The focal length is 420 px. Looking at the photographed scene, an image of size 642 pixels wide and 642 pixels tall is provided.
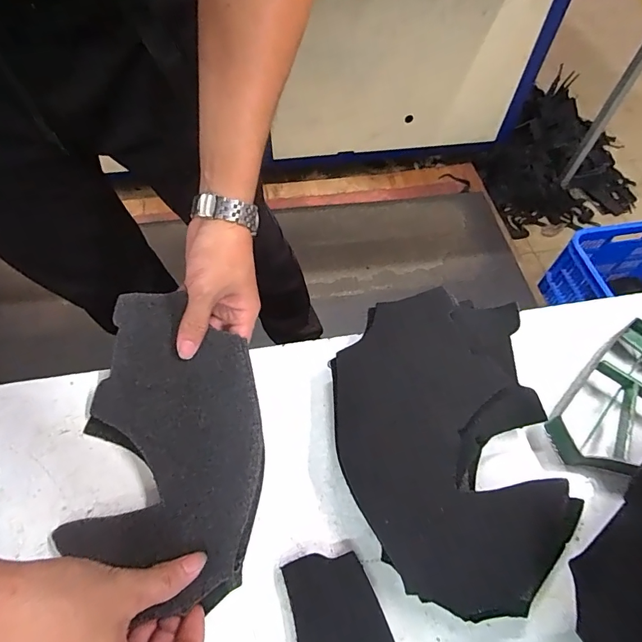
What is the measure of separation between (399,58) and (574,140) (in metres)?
0.712

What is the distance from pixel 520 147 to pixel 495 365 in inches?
58.25

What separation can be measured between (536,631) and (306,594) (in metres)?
0.173

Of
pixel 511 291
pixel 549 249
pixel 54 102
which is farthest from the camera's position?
pixel 549 249

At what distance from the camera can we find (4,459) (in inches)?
14.44

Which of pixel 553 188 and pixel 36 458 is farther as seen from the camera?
pixel 553 188

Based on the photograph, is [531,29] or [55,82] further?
[531,29]

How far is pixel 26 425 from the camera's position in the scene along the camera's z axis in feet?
1.249

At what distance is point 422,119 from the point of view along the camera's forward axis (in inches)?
61.93

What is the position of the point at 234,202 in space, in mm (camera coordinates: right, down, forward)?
(-74, -102, 358)

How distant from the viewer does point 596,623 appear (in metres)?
0.246

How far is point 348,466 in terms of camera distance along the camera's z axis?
1.110ft

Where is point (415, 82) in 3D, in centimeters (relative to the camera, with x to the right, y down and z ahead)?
(34.8, -87.9, 153.7)

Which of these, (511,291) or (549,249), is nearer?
(511,291)

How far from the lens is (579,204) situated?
155.1 centimetres

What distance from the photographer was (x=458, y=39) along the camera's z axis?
134.1 centimetres

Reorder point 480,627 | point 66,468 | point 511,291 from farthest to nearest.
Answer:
point 511,291 → point 66,468 → point 480,627

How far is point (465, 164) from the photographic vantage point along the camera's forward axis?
1.529 meters

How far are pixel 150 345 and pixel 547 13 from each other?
58.96 inches

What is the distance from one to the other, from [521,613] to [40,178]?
0.591m

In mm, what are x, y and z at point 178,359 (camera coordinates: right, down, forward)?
(-128, 35, 375)

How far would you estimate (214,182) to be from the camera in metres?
0.364

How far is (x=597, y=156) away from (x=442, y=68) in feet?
2.462
